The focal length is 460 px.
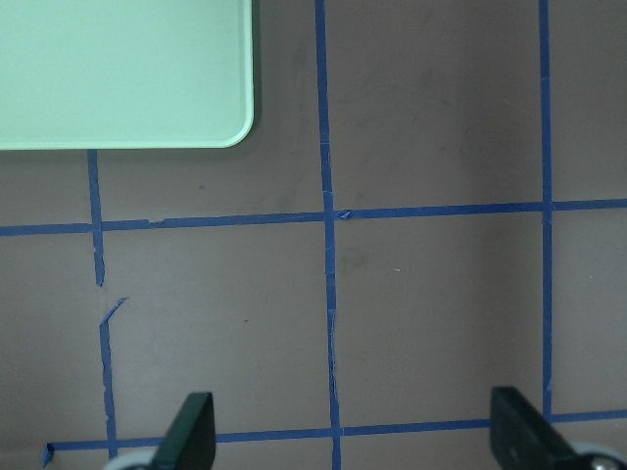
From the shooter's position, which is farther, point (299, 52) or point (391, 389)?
point (391, 389)

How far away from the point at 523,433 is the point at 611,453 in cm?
51.8

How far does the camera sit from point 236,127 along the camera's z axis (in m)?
0.47

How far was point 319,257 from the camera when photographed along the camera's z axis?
48.6 centimetres

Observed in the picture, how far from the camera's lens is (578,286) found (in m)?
0.50

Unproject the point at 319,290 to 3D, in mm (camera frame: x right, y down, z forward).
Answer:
(5, 58, 489)

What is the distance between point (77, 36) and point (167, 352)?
33.8 cm

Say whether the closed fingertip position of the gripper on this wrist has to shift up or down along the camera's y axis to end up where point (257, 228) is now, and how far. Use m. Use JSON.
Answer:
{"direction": "up", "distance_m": 0.066}

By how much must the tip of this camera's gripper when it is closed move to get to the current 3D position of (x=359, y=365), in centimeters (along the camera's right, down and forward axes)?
(3.6, 8.3, 33.7)

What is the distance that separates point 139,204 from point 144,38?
168 millimetres

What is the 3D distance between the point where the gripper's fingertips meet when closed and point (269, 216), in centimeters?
33.6

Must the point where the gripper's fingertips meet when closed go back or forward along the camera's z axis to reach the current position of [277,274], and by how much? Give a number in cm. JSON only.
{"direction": "forward", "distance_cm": 32.6}

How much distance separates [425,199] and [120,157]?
323 mm

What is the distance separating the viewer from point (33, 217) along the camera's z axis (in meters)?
0.47

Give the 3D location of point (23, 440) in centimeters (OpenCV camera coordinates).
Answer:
(-31.7, 22.1, 49.0)

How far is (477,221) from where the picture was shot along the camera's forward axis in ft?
1.60

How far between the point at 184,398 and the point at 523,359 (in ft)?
1.23

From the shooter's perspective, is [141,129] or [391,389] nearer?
[141,129]

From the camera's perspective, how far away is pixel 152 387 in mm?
491

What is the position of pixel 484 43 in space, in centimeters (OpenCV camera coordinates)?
(17.7, -20.2, 47.4)

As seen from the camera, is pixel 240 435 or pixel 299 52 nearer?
pixel 299 52

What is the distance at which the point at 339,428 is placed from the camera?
50.2 centimetres

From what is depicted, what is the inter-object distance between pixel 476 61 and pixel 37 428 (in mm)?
612

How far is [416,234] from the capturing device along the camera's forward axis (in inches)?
19.21

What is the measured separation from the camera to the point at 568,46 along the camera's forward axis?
47.7cm
